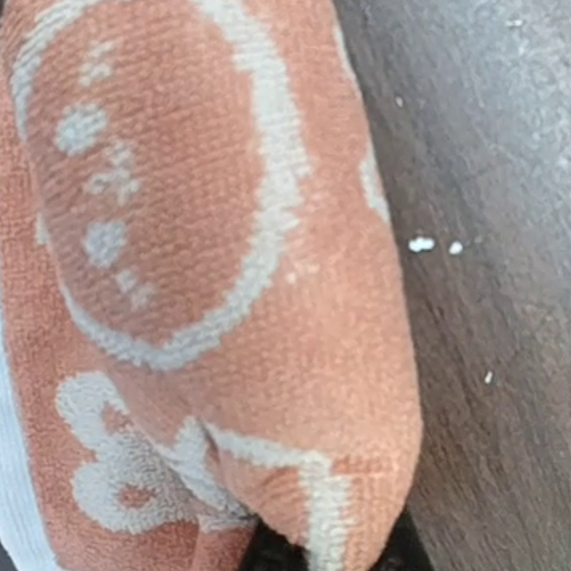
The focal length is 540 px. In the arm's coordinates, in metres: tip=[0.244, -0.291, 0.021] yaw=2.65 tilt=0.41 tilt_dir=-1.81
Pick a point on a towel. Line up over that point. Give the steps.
Towel: at (174, 262)
Spot straight below the gripper: (345, 460)
Gap right in the image ≈ -0.016 m
Gap up in the image ≈ 0.049 m
Image right, in the arm's axes = (cos(yaw), sin(yaw)) = (cos(2.65), sin(2.65)) = (-0.882, 0.472)
Image up, in the arm's axes = (-sin(yaw), cos(yaw)) = (-0.472, -0.882)
Move = gap right × image right + gap up × image up = -0.016 × (-0.882, 0.472) + 0.049 × (-0.472, -0.882) = (-0.009, -0.051) m
Target = tip + move = (0.244, -0.291) + (-0.009, -0.051) = (0.235, -0.342) m
Distance to move = √((-0.009)² + (-0.051)²) = 0.052 m
Lined up before the move (within 0.02 m)? 0.052 ≥ 0.02, so no
